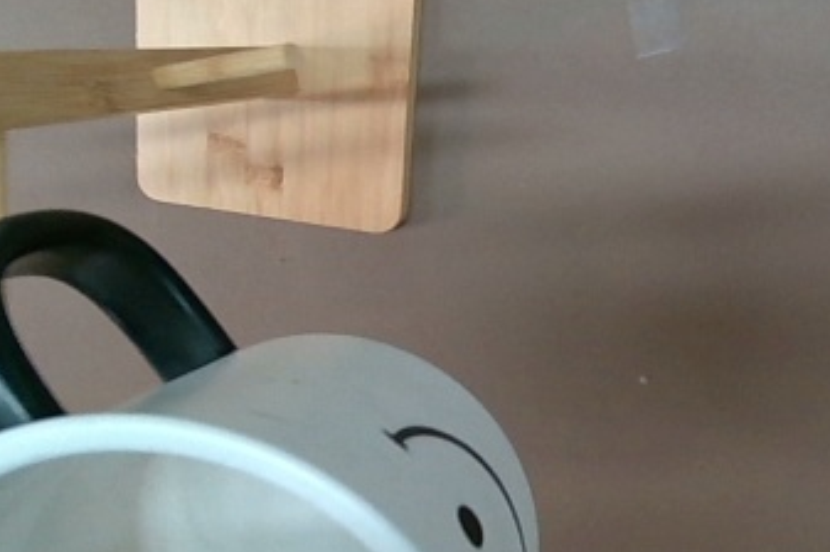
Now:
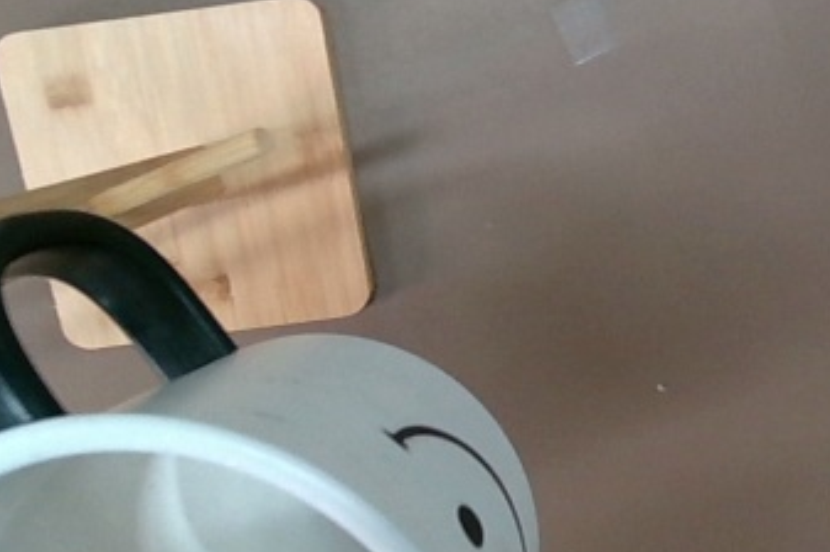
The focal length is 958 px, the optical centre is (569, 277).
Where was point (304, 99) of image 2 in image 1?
[385, 27]
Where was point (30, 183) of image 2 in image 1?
[141, 42]
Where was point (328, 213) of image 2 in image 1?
[382, 135]
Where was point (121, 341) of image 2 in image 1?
[183, 200]
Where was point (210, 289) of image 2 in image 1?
[265, 176]
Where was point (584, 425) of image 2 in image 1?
[564, 392]
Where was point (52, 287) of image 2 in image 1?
[139, 137]
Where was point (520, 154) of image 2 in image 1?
[567, 127]
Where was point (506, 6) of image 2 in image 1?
out of view
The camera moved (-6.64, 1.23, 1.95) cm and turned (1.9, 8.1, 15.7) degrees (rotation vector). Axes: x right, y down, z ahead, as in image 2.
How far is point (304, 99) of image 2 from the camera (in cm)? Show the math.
In image 1: (385, 27)
Lens distortion: small
With the camera's turn undone = (385, 27) rotated by (-1.9, -8.1, -15.7) degrees = (183, 130)
Shift in x = 183 - 304 = -121 px
Pixels from centre = 183 - 569 = -386 px
Depth = (focal length × move right - pixels from centre × move ahead) / shift = (958 × (-6.64) - (-386) × 1.95) / (-121) = (-6361.12 - (-752.7)) / (-121) = -5608.42 / (-121) = 46.4 cm
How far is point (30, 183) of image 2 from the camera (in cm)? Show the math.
In image 1: (141, 42)
Lens distortion: small
With the camera's turn undone = (141, 42) rotated by (-1.9, -8.1, -15.7) degrees = (-78, 210)
Shift in x = -78 - 30 = -108 px
Pixels from centre = -78 - 569 = -647 px
Depth = (focal length × move right - pixels from centre × move ahead) / shift = (958 × (-6.64) - (-647) × 1.95) / (-108) = (-6361.12 - (-1261.65)) / (-108) = -5099.47 / (-108) = 47.2 cm
